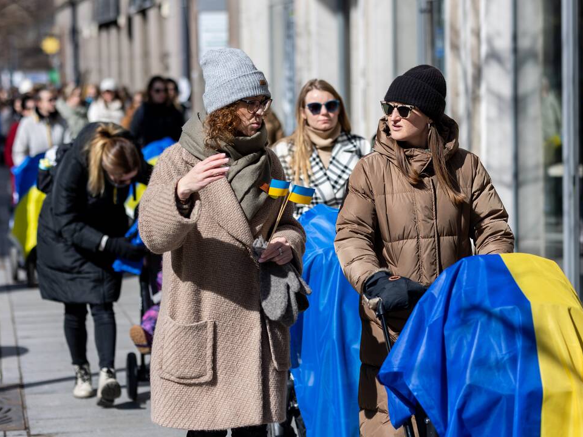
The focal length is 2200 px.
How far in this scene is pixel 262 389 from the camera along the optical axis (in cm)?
775

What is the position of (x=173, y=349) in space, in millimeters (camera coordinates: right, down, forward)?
(-407, 453, 7592)

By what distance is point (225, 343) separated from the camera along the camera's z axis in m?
7.69

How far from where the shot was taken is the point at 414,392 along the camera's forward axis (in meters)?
6.57

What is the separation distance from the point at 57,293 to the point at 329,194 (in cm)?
173

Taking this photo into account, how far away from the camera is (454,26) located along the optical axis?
19.9m

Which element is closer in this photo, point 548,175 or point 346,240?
point 346,240

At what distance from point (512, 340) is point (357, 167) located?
1.69m

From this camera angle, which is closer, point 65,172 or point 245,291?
point 245,291

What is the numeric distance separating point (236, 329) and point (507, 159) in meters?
10.9

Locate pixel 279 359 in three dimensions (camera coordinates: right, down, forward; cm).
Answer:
(-4, 51, 791)

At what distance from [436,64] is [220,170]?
15.1m

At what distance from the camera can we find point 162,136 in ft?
77.3

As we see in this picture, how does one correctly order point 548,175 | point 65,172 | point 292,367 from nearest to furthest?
point 292,367 → point 65,172 → point 548,175

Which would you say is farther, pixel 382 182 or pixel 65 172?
pixel 65 172

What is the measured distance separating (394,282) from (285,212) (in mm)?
1042

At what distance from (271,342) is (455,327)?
144 cm

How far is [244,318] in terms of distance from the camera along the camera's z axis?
25.5 ft

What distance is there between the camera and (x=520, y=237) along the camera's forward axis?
1849cm

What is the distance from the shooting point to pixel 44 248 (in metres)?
12.8

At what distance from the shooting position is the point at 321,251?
10.3 metres

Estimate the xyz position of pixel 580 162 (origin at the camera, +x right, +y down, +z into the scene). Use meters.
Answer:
(2.18, -0.42, 16.61)

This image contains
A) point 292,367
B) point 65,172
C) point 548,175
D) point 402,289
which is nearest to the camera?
point 402,289
